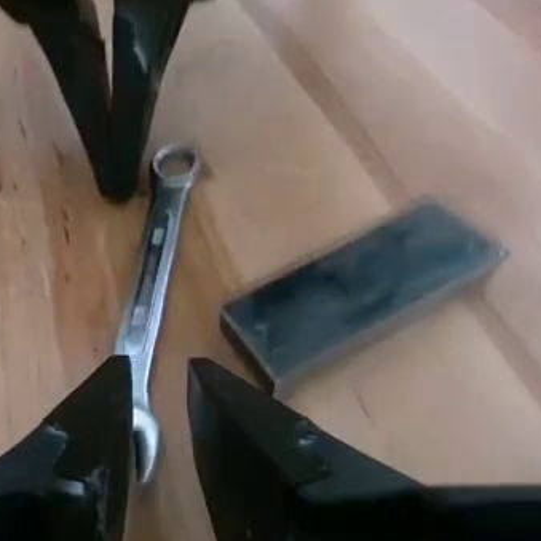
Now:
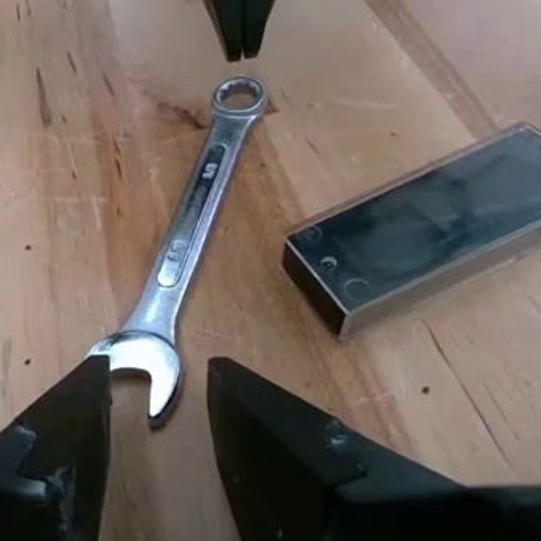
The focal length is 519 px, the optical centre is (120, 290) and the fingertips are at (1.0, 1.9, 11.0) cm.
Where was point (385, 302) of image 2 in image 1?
[312, 366]
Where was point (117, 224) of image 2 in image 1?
[65, 291]
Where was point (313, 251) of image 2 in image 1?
[246, 319]
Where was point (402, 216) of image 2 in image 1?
[325, 284]
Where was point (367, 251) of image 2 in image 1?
[294, 318]
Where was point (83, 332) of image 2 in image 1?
[33, 402]
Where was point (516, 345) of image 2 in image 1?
[429, 402]
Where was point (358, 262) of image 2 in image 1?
[286, 329]
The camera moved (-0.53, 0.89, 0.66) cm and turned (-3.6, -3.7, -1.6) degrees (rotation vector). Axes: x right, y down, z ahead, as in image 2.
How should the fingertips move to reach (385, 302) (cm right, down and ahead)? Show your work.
In image 1: (312, 366)
Lens distortion: small
Without the rotation = (312, 366) rotated by (3.6, 3.7, 1.6) degrees = (348, 340)
Disparity in y = 340 - 302 = 38 px
Pixels from centre = 340 - 290 = 50 px
Depth = (focal length * move down - pixels from centre * move ahead) / disparity = (519 * 0.89 - 50 * 0.66) / 38 = (461.91 - 33) / 38 = 428.91 / 38 = 11.3 cm
Right of the camera = (x - centre x) * depth / focal length = (385 - 120) * 11.3 / 519 = 5.8 cm
Down from the camera = (y - centre y) * depth / focal length = (302 - 290) * 11.3 / 519 = 0.3 cm
From the fingertips = (right, down, depth) - fingertips = (5.8, 0.3, 11.3) - (1.0, 1.9, 11.0) = (4.8, -1.6, 0.3) cm
Between the fingers? maybe
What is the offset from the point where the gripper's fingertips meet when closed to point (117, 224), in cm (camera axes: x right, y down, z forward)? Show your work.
In image 1: (65, 291)
Lens distortion: small
Without the rotation = (65, 291) rotated by (3.6, 3.7, 1.6) degrees = (99, 257)
Disparity in y = 257 - 224 = 33 px
Pixels from centre = 257 - 290 = -33 px
Depth = (focal length * move down - pixels from centre * move ahead) / disparity = (519 * 0.89 - (-33) * 0.66) / 33 = (461.91 - (-21.78)) / 33 = 483.69 / 33 = 14.7 cm
Right of the camera = (x - centre x) * depth / focal length = (117 - 120) * 14.7 / 519 = -0.1 cm
Down from the camera = (y - centre y) * depth / focal length = (224 - 290) * 14.7 / 519 = -1.9 cm
From the fingertips = (right, down, depth) - fingertips = (-0.1, -1.9, 14.7) - (1.0, 1.9, 11.0) = (-1.1, -3.8, 3.7) cm
Between the fingers? no
